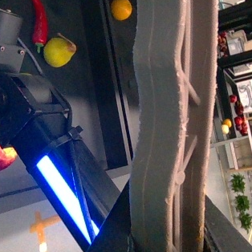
The distance separating the handle @ x=164, y=86 and the spot at x=185, y=204 is roughly 27 millimetres.
Seen from the camera, the spot at x=234, y=247 lies at a depth of 68 millimetres.
The camera's distance to the spot at x=68, y=177 is greater than its distance to the spot at x=168, y=22 by 244 millimetres.
